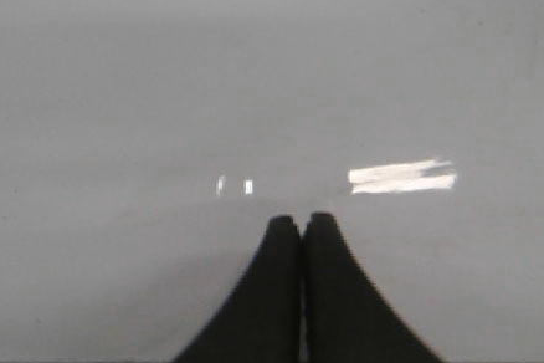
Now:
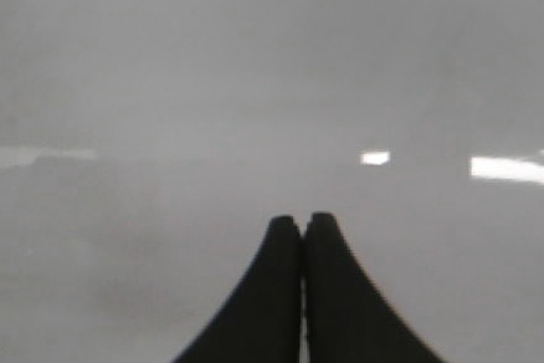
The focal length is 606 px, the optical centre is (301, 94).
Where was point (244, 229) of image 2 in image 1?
[17, 53]
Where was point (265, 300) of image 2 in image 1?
on the gripper
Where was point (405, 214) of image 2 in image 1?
[211, 23]
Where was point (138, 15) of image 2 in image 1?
out of view
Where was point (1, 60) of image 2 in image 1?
out of view
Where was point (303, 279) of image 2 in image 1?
on the gripper
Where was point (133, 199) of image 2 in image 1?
out of view
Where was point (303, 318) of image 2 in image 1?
on the gripper
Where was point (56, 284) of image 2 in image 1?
out of view
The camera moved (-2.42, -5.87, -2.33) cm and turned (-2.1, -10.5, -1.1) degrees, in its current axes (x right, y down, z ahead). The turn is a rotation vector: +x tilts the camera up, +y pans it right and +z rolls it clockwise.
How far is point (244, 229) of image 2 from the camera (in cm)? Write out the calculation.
Match in image 1: (17, 53)
Lens distortion: small
With the camera's turn undone = (17, 53) rotated by (2.1, 10.5, 1.1) degrees = (143, 30)
Disparity in y = 30 - 229 = -199 px
Pixels from centre = 30 - 94 = -64 px
Depth = (focal length * move down - pixels from centre * move ahead) / disparity = (606 * (-5.87) - (-64) * (-2.33)) / (-199) = (-3557.22 - 149.12) / (-199) = -3706.34 / (-199) = 18.6 cm
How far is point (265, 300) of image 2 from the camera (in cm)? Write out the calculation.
Match in image 1: it moves with the camera, so can't triangulate
Depth by eye ≈ 8.3 cm
